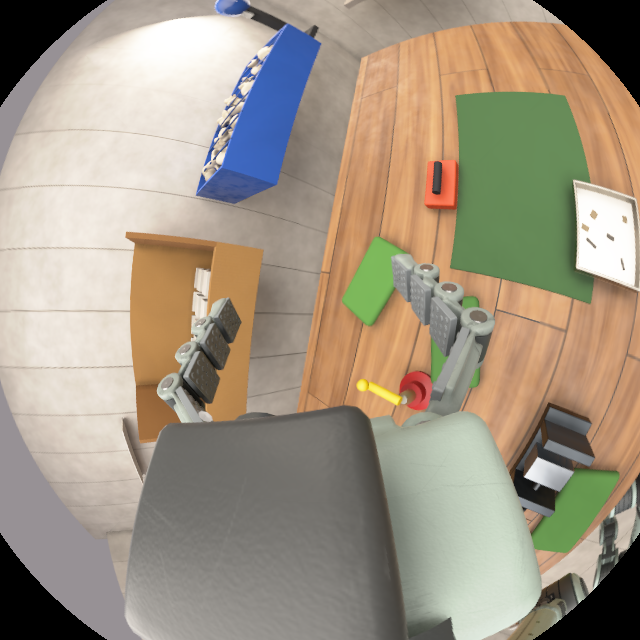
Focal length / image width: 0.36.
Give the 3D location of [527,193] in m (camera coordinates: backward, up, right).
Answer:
(-0.227, 0.206, 0.337)

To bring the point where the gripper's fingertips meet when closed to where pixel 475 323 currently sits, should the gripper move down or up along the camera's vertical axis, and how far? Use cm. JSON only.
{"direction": "down", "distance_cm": 1.9}

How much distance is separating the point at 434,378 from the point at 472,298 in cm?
14.8

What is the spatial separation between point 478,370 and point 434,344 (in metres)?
0.089

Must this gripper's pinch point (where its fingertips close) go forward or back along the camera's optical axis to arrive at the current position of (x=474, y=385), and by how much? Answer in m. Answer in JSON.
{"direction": "forward", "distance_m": 0.154}

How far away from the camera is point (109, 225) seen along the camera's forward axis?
27.57 inches

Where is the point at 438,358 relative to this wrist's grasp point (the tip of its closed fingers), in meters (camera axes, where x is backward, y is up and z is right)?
(-0.202, -0.083, 0.204)

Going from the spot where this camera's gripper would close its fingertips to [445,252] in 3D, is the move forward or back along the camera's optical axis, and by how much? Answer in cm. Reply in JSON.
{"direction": "forward", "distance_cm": 20.9}

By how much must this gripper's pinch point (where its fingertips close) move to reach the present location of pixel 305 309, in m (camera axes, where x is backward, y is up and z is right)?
(-1.496, 0.057, -0.098)

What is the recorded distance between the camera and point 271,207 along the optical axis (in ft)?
4.118

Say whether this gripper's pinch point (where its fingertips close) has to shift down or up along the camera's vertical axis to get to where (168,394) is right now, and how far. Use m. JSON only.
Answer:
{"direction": "down", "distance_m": 0.051}

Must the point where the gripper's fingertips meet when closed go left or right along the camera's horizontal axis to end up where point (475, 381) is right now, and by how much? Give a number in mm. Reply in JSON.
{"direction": "right", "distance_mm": 252}

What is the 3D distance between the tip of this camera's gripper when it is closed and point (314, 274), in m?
1.497

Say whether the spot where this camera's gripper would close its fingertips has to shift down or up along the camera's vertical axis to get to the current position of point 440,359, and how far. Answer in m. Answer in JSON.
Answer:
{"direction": "down", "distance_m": 0.084}

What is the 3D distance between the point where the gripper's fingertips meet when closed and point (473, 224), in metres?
0.344

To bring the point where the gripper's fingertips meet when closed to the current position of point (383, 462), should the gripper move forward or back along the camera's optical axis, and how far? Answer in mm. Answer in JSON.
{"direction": "back", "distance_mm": 113}

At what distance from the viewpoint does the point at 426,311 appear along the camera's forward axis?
0.353 feet

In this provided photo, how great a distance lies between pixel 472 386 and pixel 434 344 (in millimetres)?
98

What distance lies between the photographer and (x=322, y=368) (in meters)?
0.592

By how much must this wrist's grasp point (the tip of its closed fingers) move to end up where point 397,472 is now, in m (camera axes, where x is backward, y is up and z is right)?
(0.116, -0.045, 0.019)
